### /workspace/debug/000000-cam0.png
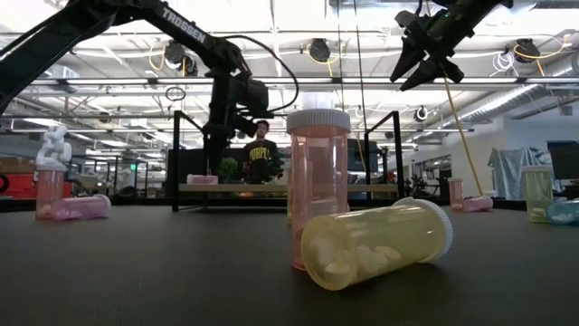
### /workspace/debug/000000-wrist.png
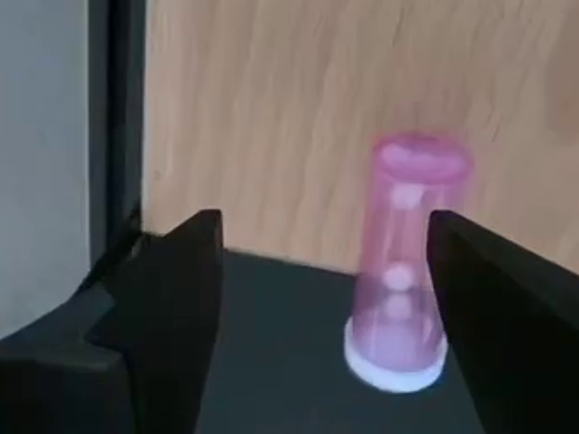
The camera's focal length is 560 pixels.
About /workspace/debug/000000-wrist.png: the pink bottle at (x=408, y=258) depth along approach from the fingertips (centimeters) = 2.4
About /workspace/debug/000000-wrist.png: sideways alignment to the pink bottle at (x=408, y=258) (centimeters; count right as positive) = 2.0
